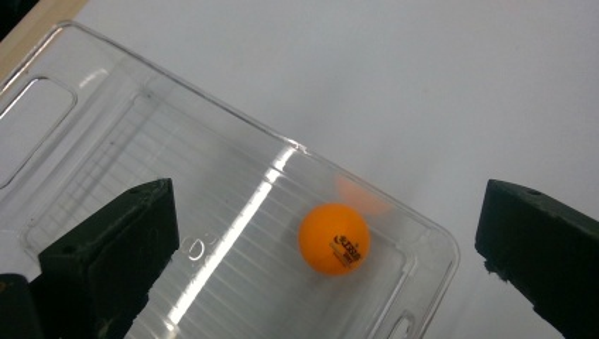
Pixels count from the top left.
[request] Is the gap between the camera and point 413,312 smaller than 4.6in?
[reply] No
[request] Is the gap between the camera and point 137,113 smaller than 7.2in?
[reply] No
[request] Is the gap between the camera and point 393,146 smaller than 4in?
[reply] No
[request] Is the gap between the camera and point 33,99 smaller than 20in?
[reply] Yes
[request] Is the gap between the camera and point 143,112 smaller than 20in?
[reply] Yes
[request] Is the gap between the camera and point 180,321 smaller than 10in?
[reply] Yes
